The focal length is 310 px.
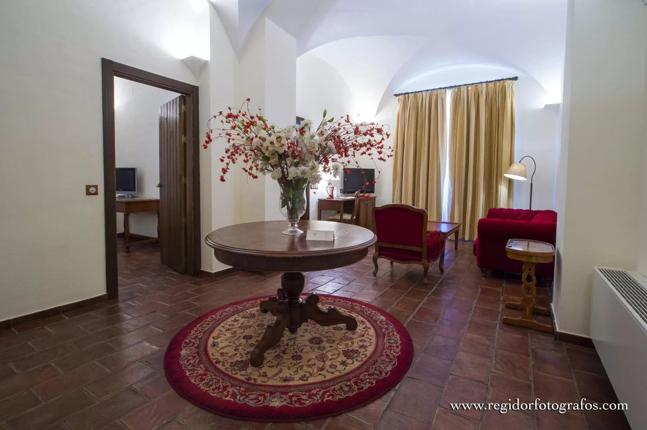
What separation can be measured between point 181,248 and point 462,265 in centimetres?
373

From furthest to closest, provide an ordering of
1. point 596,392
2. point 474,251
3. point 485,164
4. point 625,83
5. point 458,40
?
point 485,164 → point 458,40 → point 474,251 → point 625,83 → point 596,392

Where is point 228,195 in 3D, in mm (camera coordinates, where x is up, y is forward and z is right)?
(235, 3832, -1162)

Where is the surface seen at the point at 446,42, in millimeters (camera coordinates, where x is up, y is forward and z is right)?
(2791, 5086, 1996)

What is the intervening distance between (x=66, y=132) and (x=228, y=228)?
1.66 metres

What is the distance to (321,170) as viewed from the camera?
2.22 metres

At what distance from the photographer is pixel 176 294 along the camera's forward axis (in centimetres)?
314

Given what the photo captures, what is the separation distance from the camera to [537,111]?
5758mm

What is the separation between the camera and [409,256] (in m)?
3.70

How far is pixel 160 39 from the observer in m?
3.25

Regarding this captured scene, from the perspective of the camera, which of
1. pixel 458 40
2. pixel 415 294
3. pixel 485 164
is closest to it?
pixel 415 294

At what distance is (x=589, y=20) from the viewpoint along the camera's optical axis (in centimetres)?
205

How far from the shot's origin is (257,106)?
371cm

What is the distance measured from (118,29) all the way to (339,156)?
2.54m

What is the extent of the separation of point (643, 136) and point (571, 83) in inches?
21.1

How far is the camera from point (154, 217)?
18.4 ft

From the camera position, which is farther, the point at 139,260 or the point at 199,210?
the point at 139,260

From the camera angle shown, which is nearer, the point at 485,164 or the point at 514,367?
the point at 514,367

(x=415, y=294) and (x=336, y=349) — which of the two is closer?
(x=336, y=349)

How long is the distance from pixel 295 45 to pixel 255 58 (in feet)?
2.51

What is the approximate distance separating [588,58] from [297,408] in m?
2.76

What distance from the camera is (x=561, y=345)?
220 cm

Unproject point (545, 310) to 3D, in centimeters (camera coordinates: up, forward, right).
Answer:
(-81, 269, 189)
